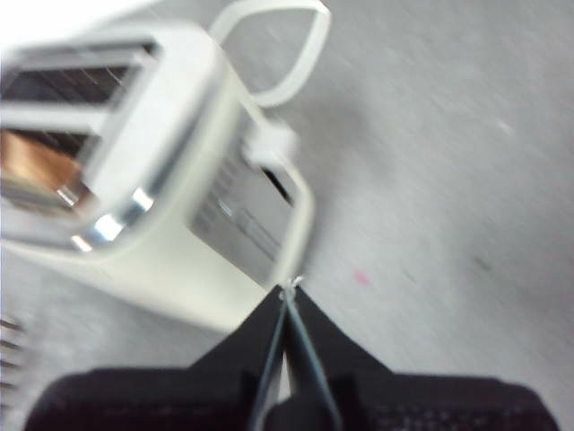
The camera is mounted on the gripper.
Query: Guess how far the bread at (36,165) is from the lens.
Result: 8.2 inches.
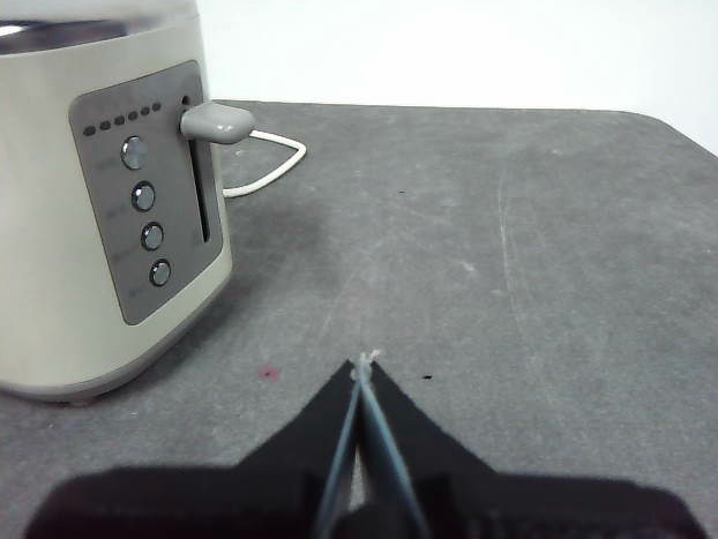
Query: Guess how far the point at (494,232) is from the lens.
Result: 16.8 inches.
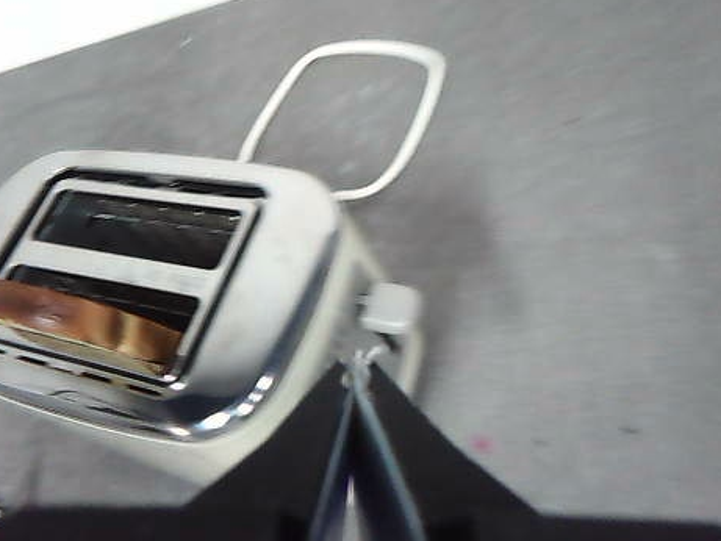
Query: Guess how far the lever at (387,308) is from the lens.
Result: 14.5 inches.
